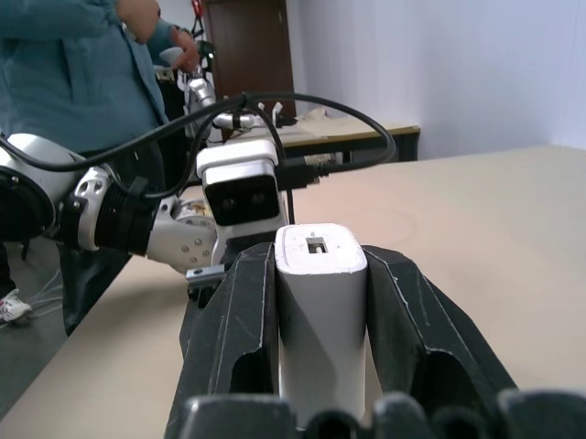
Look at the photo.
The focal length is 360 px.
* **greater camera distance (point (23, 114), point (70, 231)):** point (23, 114)
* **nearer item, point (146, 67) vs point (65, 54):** point (65, 54)
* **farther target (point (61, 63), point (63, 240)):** point (61, 63)
